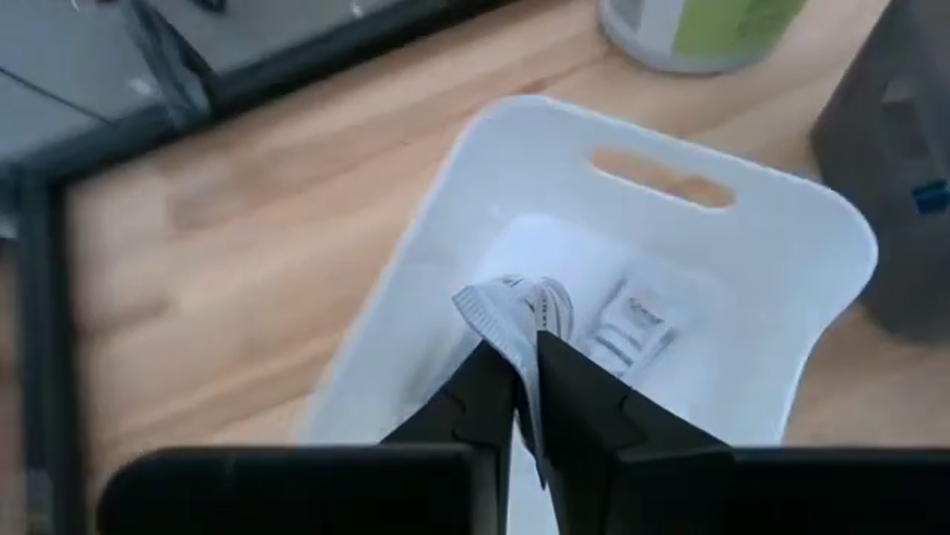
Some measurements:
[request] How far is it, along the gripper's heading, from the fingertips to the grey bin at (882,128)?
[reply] 9.6 cm
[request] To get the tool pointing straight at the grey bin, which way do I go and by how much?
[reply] right: 14.6 cm / up: 4.5 cm
